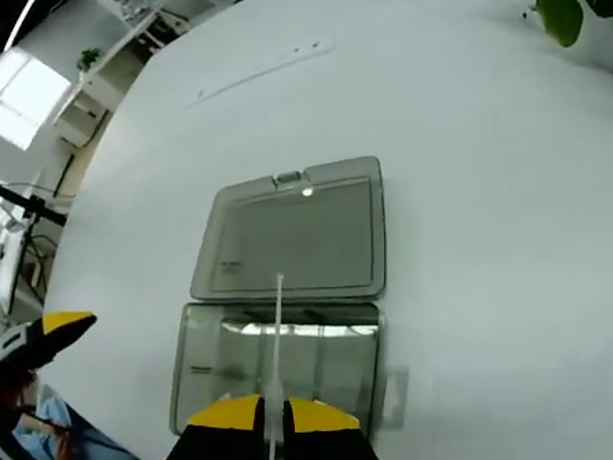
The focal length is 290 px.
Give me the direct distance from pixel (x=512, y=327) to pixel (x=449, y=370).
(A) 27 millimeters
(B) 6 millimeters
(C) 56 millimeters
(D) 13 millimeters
C

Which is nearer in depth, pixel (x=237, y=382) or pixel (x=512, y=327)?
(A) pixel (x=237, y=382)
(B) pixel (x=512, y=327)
B

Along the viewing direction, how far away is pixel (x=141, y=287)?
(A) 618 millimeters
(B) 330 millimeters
B

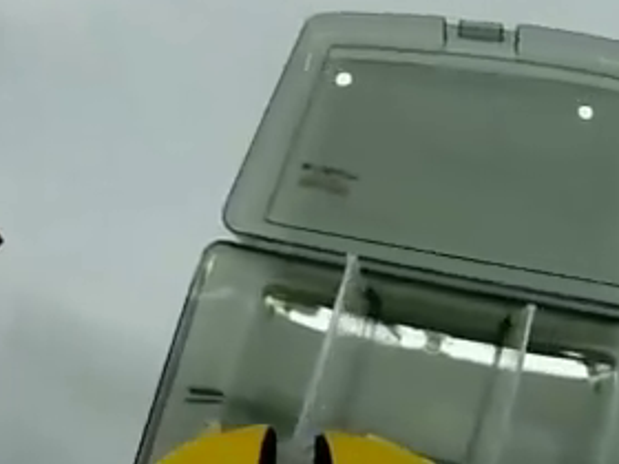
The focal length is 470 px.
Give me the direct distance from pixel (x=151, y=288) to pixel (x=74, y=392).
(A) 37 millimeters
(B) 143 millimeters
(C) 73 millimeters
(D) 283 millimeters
C

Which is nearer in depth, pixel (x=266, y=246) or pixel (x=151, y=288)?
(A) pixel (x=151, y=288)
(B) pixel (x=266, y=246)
B

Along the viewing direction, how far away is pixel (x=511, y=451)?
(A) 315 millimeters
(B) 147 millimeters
B

